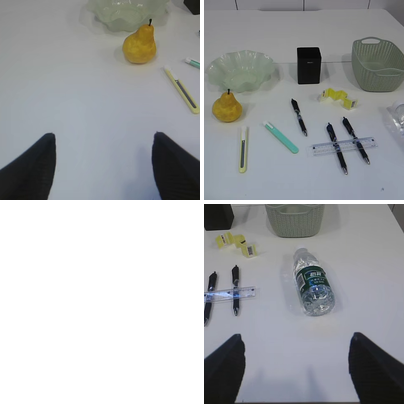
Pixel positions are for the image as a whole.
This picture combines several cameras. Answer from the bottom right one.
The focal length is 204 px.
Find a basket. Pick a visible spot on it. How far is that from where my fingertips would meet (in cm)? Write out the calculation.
Where the fingertips would meet: pixel (295, 339), depth ≈ 12.1 cm
Basket: pixel (294, 218), depth ≈ 49.7 cm
Forward = object depth − fingertip depth = 49.7 − 12.1 = 37.6 cm
Right of the fingertips ≈ -0.5 cm
Down from the fingertips ≈ -21.4 cm
Total distance = √(forward² + right² + down²) = √(37.6² + (-0.5)² + (-21.4)²) = 43.3 cm
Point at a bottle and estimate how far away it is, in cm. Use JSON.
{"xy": [313, 283], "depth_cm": 36.9}
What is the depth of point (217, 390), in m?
0.082
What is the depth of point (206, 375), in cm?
7.6
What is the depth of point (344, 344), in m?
0.354
